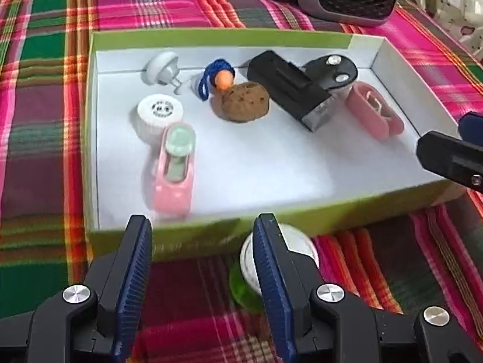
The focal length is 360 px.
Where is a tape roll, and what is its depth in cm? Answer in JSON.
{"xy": [157, 111], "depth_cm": 20.3}
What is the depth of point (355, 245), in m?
0.179
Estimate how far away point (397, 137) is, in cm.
24.2
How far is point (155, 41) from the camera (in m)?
0.240
